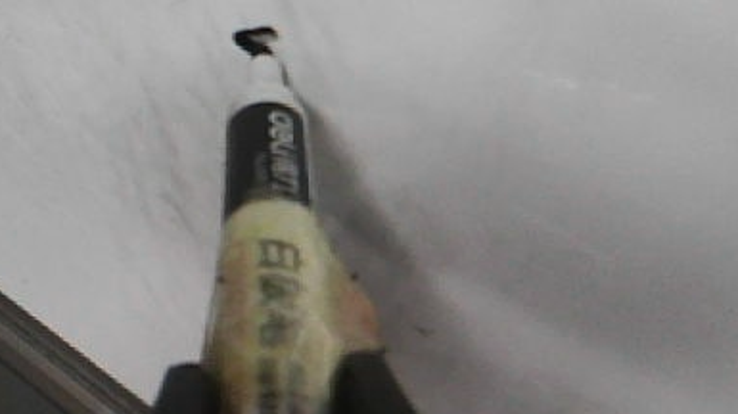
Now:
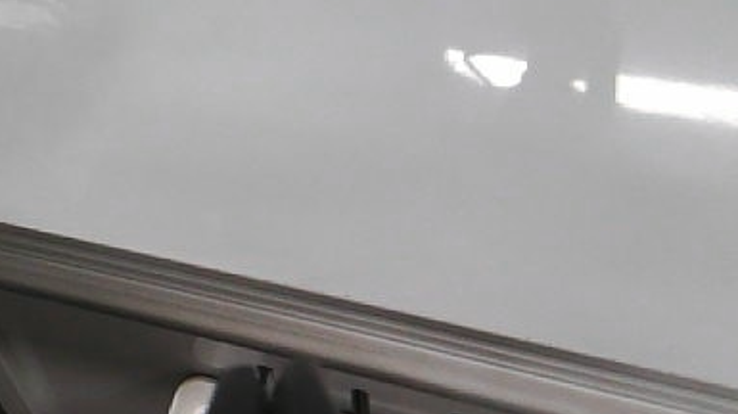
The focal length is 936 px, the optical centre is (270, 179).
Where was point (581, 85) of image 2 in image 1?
out of view
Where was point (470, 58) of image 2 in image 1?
out of view
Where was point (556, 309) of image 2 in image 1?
out of view
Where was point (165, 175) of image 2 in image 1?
out of view
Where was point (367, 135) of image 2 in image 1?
out of view
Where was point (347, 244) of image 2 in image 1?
out of view
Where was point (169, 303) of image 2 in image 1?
out of view
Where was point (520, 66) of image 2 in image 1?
out of view
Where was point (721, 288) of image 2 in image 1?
out of view
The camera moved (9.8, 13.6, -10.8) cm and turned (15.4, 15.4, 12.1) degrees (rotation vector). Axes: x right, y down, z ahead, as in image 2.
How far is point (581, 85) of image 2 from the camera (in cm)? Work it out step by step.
Same point in image 1: out of view, so can't triangulate
Estimated depth ≈ 23.2 cm
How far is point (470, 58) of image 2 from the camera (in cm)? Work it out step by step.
Same point in image 1: out of view, so can't triangulate
Estimated depth ≈ 23.8 cm
